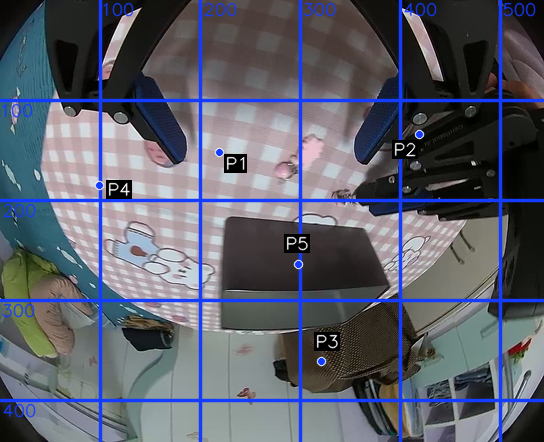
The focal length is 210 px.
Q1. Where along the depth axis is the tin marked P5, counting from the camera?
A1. 15.3 cm.

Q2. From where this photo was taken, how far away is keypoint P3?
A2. 70.6 cm.

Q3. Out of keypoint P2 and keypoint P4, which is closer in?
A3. Keypoint P2.

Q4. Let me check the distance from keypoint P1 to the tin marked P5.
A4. 9.8 cm.

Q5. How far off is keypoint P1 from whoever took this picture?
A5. 13.4 cm.

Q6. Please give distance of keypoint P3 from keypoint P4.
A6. 90.6 cm.

